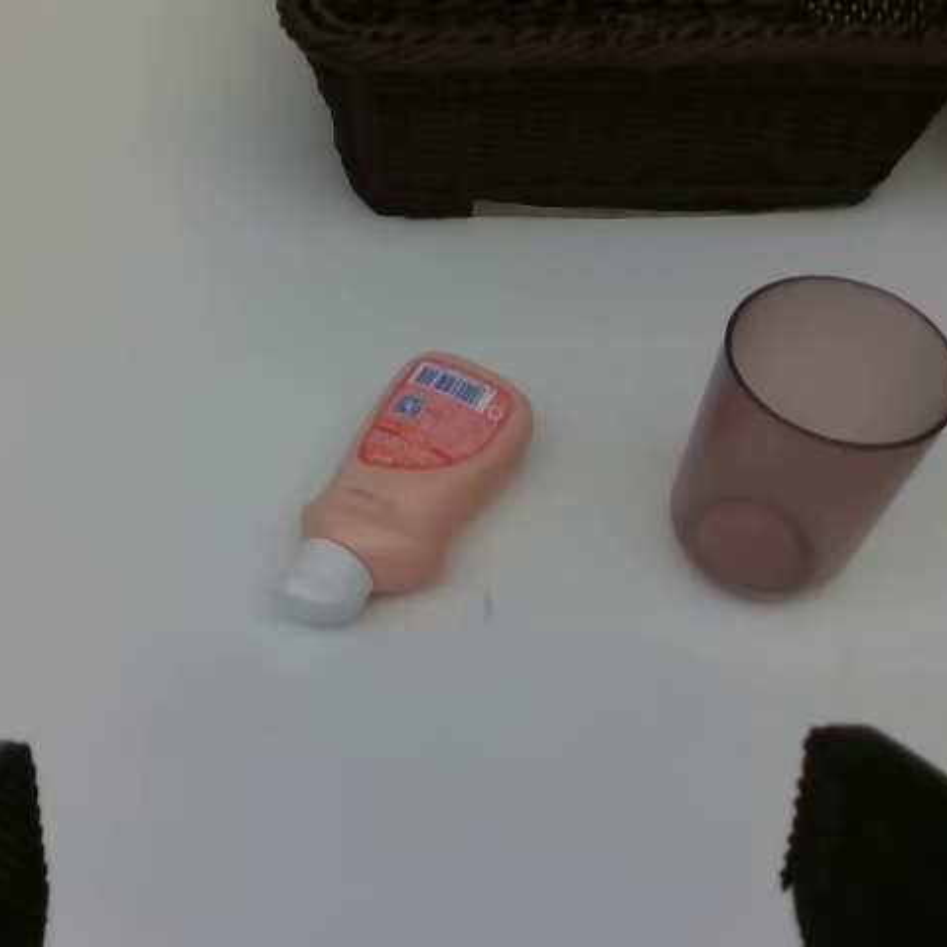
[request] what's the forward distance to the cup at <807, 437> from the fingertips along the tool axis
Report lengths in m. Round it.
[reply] Around 0.22 metres
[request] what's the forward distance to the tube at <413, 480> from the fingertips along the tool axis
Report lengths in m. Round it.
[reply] Around 0.28 metres
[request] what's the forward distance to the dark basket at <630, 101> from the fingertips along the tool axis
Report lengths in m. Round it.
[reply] Around 0.39 metres
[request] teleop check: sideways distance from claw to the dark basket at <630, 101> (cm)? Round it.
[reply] 10 centimetres to the right
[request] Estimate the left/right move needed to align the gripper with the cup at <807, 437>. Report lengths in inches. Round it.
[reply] 5 inches to the right
